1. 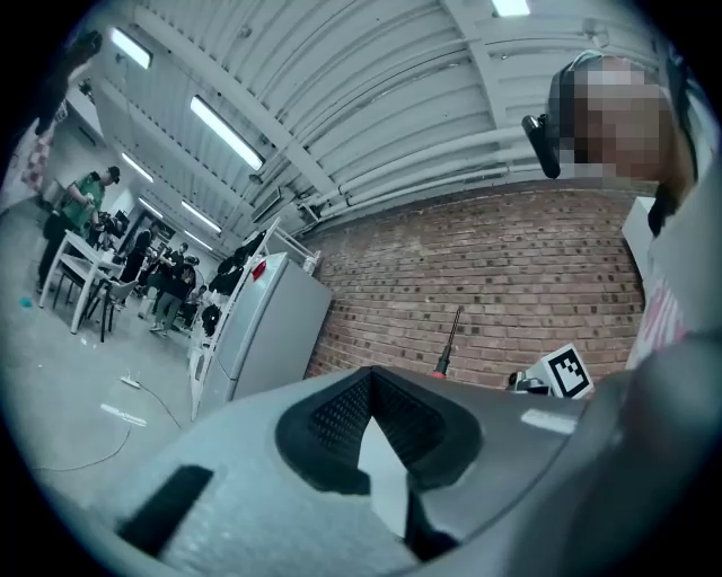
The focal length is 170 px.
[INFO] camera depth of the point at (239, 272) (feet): 4.3
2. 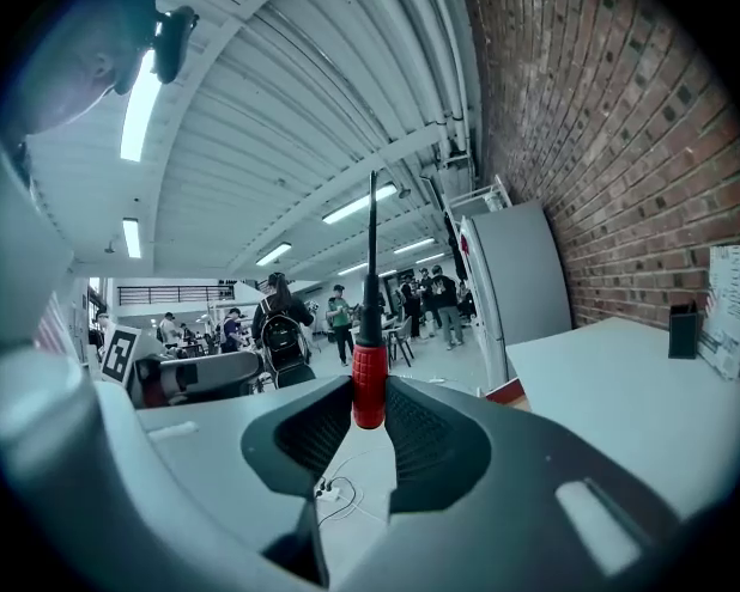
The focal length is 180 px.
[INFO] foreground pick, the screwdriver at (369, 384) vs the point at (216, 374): screwdriver at (369, 384)
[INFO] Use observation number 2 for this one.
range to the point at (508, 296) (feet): 3.2
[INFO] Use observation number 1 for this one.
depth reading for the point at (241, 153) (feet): 4.5
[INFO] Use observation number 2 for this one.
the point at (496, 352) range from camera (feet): 3.5
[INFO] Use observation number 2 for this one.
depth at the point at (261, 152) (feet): 4.9
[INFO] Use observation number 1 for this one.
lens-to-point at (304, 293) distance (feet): 3.9
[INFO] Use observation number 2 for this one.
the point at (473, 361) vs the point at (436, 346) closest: point at (473, 361)
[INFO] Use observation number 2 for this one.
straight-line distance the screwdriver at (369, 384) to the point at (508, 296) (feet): 4.1
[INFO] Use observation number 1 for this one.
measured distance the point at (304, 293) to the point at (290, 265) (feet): 0.7
